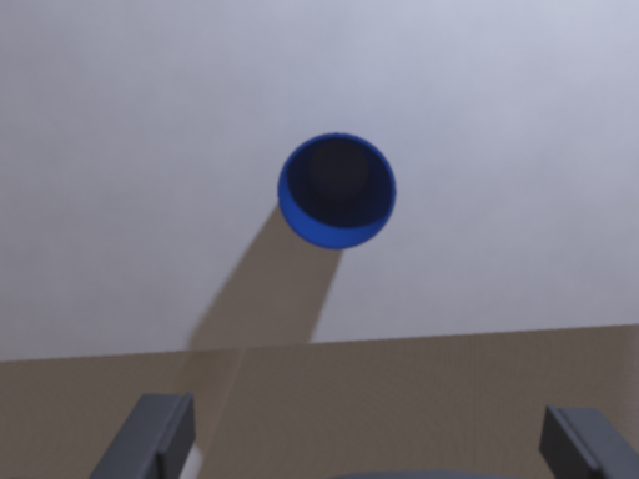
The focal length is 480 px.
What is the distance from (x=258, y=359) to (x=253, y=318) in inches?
44.32

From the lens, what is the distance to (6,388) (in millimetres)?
1668

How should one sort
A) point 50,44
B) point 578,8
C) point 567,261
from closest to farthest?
point 578,8, point 50,44, point 567,261

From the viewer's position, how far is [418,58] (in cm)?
42.2

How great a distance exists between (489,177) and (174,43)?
0.311 m

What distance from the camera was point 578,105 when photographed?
1.402ft

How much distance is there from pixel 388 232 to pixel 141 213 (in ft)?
0.800

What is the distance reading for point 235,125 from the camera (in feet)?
1.470

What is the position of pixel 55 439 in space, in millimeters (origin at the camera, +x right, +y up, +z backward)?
(-938, -712, -1723)

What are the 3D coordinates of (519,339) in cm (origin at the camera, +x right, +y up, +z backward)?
(62.4, -31.3, -151.1)

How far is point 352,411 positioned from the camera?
63.84 inches

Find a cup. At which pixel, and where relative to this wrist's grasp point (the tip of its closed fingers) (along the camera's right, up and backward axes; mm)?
(336,191), offset (5, 86, -349)

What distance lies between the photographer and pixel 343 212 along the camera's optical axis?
0.431m

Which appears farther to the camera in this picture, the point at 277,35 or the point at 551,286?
the point at 551,286

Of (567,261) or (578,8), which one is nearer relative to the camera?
(578,8)

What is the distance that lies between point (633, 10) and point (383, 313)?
0.343 m

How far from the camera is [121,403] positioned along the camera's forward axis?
166.2 cm

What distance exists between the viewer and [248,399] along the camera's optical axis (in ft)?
5.347
